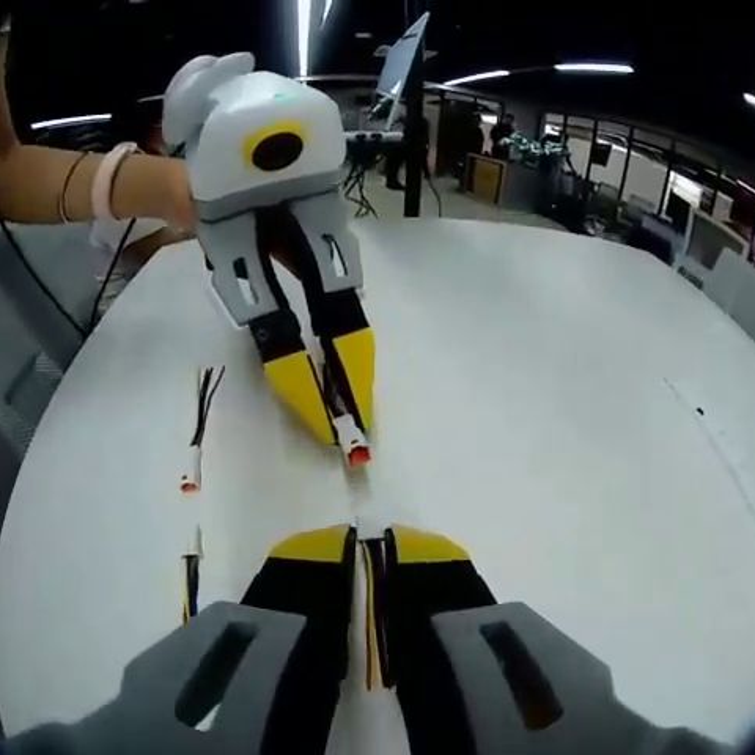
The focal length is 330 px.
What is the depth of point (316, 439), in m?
0.182
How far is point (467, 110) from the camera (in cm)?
345.2
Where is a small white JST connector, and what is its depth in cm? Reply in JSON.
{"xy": [353, 441], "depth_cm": 15.4}
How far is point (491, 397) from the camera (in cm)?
20.7
